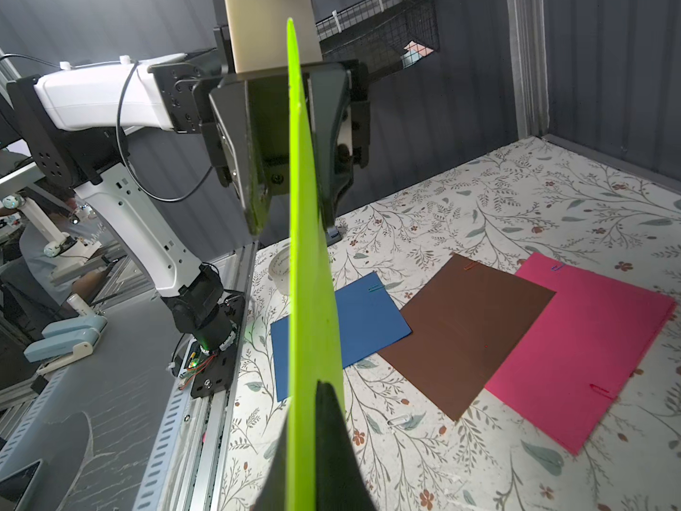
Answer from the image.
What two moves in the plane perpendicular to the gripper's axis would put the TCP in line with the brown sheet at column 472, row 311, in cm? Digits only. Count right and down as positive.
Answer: [21.0, 21.2]
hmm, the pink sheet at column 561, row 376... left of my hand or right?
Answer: right
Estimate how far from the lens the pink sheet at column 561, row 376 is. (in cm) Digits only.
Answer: 33.6
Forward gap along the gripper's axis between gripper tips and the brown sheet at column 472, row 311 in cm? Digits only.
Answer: 27.9
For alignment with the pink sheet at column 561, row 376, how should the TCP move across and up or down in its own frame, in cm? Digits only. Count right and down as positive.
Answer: [25.5, 20.0]
